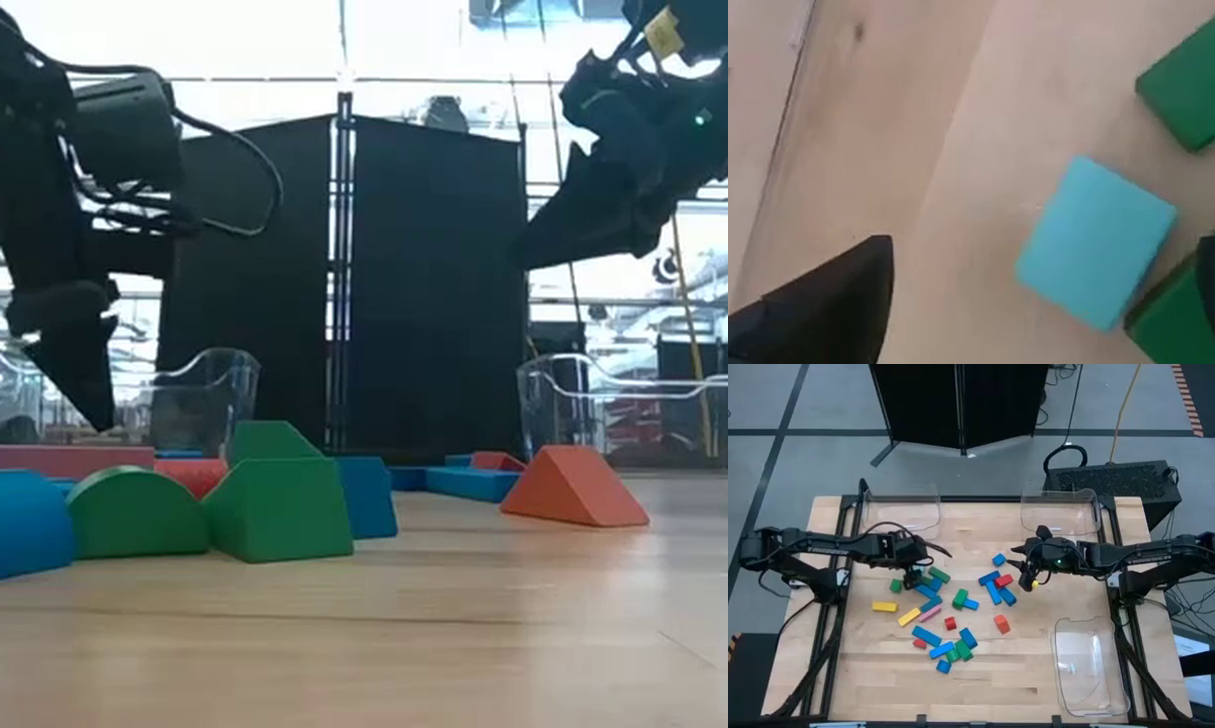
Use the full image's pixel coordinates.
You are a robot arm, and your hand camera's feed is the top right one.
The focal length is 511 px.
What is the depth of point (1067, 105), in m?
0.148
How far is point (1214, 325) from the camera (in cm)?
10.4
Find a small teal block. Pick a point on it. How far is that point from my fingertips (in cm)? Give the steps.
Where the fingertips would meet: pixel (1044, 268), depth ≈ 11.0 cm
Small teal block: pixel (1096, 240), depth ≈ 12.9 cm
Ahead = object depth − fingertip depth = 12.9 − 11.0 = 1.9 cm
Right of the fingertips ≈ 1.5 cm
Down from the fingertips ≈ -0.4 cm
Straight-line distance = √(ahead² + right² + down²) = √(1.9² + 1.5² + (-0.4)²) = 2.5 cm
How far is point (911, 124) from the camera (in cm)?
15.9
